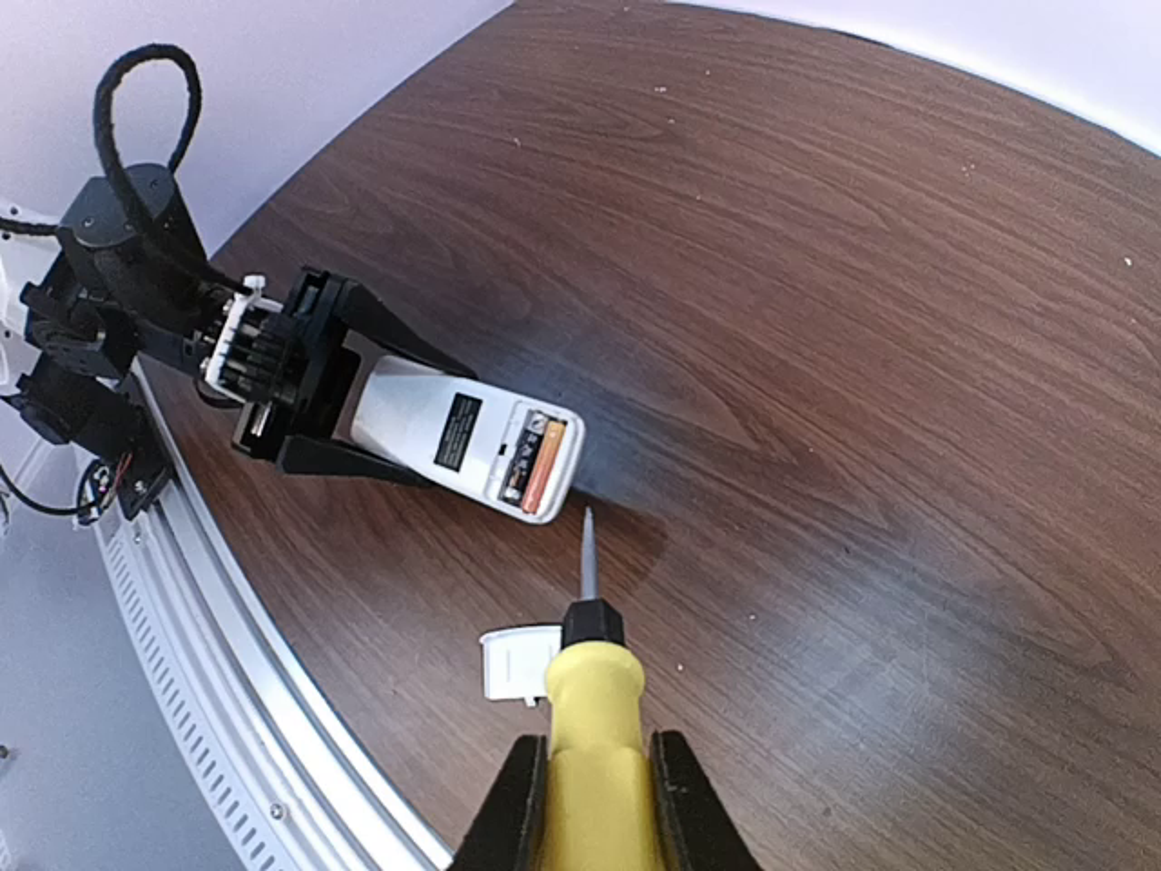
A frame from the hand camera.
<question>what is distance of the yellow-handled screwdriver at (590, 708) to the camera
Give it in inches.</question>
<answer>The yellow-handled screwdriver at (590, 708) sits about 3.7 in away.</answer>
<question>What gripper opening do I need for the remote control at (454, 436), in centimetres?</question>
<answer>My estimate is 5.2 cm.</answer>
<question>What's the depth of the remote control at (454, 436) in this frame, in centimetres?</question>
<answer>Maybe 29.3 cm.</answer>
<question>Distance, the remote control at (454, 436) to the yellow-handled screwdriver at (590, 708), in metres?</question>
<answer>Around 0.214 m, point to point.</answer>
